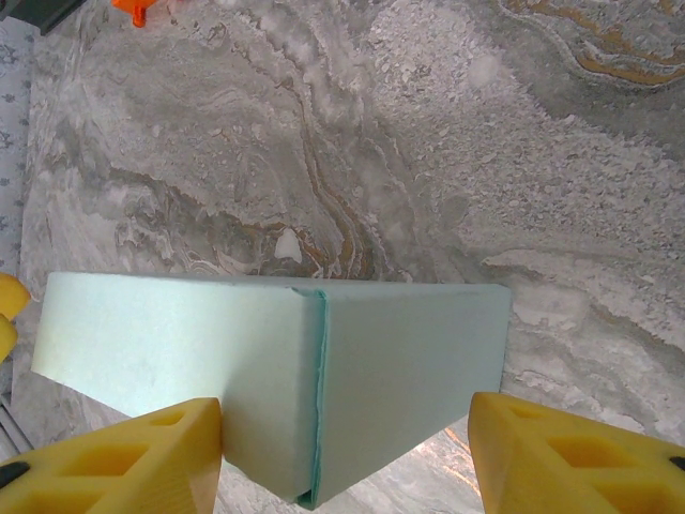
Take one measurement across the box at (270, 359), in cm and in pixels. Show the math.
Physical span ≈ 4.2 cm
Endpoints: (267, 488), (273, 280)
Apparent span = sqrt((273 - 267)^2 + (488 - 280)^2) = 208 px
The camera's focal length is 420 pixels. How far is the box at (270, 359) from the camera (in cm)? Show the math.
Depth = focal length * physical span / apparent span = 420 * 4.2 / 208 = 8.5 cm
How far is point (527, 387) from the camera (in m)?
0.150
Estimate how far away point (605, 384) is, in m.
0.134
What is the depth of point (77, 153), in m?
0.436
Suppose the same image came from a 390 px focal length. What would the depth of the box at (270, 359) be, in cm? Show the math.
Depth = focal length * physical span / apparent span = 390 * 4.2 / 208 = 7.9 cm
